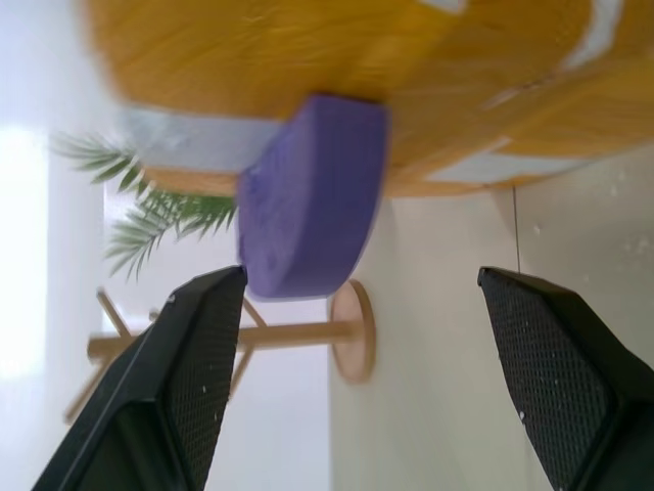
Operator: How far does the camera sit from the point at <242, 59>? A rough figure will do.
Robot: Depth: 7 cm.
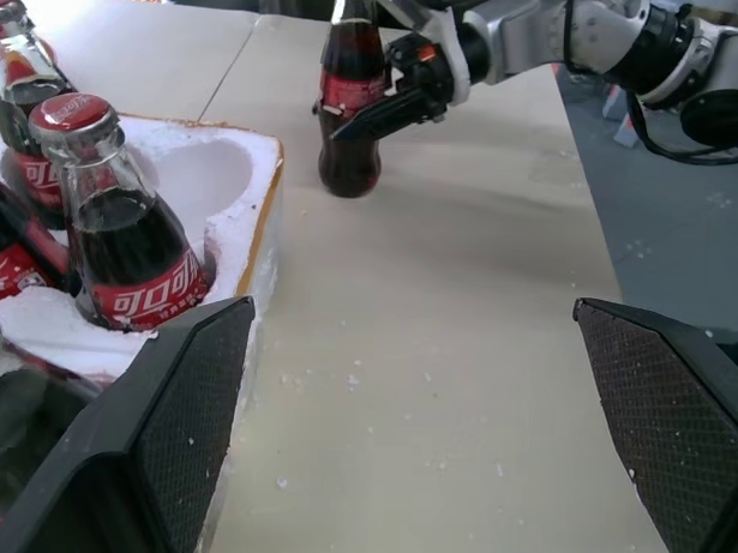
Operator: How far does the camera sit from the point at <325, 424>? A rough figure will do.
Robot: Depth: 28 cm.
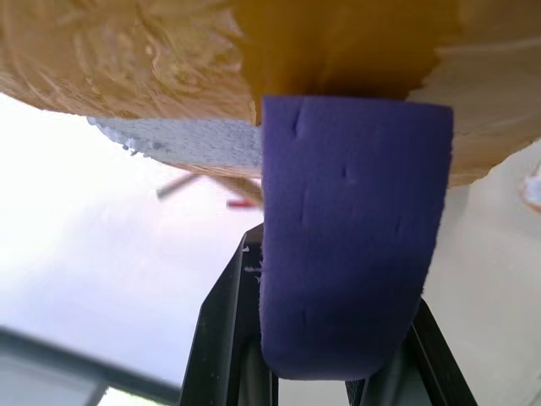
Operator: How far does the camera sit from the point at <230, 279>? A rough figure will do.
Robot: Depth: 7 cm.
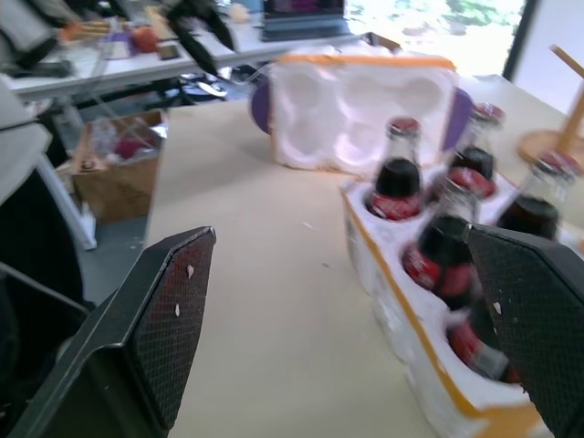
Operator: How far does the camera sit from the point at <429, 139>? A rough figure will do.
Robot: Depth: 53 cm.
